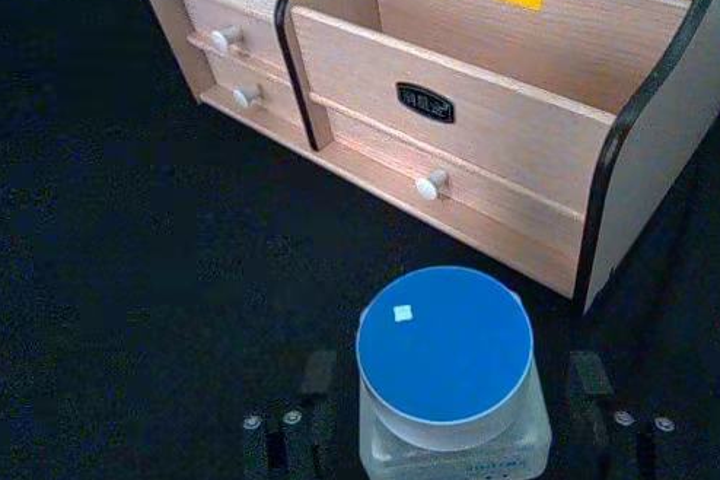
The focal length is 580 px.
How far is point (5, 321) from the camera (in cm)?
26.5
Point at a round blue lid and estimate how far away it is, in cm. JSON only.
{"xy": [445, 347], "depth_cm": 17.2}
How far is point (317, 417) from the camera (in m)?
0.14
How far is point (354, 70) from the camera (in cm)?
25.9
